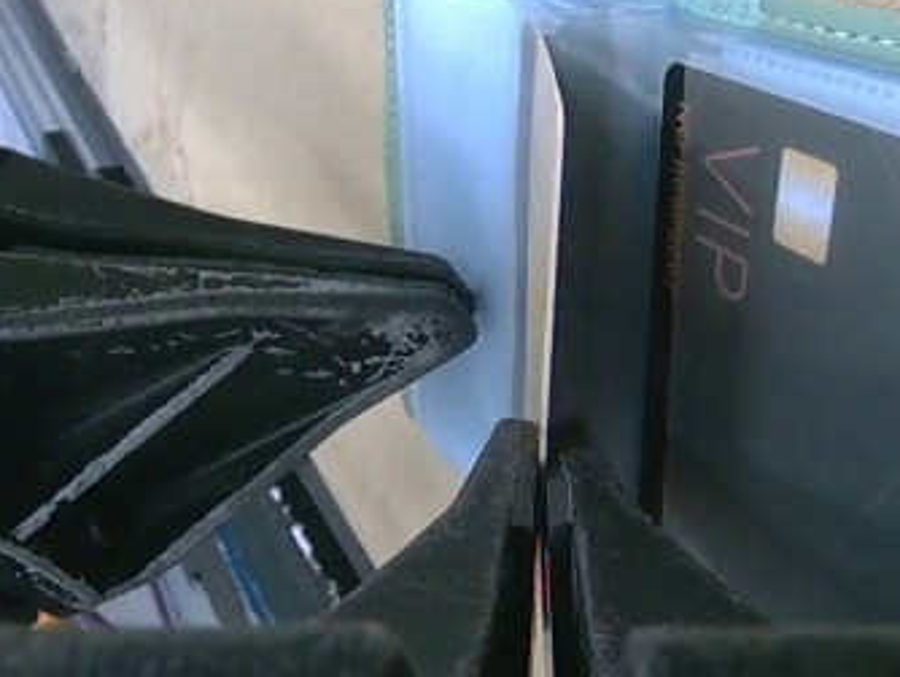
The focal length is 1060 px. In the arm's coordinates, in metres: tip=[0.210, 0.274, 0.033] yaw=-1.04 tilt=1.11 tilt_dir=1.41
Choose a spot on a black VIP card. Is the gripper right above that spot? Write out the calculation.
Black VIP card: at (842, 257)
Where the gripper would land: (622, 417)
Error right in the picture ≈ 0.041 m
Error up in the picture ≈ 0.032 m
Picture right, in the arm's axes = (cos(yaw), sin(yaw)) = (cos(-1.04), sin(-1.04)) = (0.506, -0.862)
Picture up, in the arm's axes = (-sin(yaw), cos(yaw)) = (0.862, 0.506)
Move = error right × picture right + error up × picture up = 0.041 × (0.506, -0.862) + 0.032 × (0.862, 0.506) = (0.048, -0.019) m
Goal = tip + move = (0.210, 0.274) + (0.048, -0.019) = (0.258, 0.255) m
Distance to move = √(0.048² + (-0.019)²) = 0.052 m
Lined up (within 0.02 m)? 0.052 ≥ 0.02, so no
